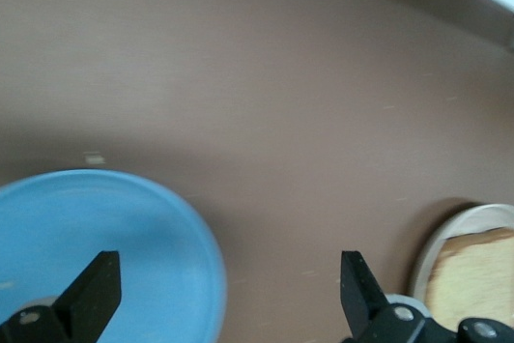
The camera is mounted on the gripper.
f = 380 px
- Which side of the beige plate at column 482, row 218 are the gripper jaws on in the image, right or left?
1) right
2) left
- 2
- Hey, the gripper's getting a bit close to the slice at column 476, row 276 — which way should it scoot sideways to line up?
1) left
2) right
- 2
- Pick down or up: on screen, which way is the slice at column 476, row 276 from the beige plate at column 482, row 218?
1) up
2) down
- 2
- Does a forward translation of 4 inches leave the gripper's fingertips short of the point level with the slice at column 476, row 276?
1) Yes
2) No
- 1
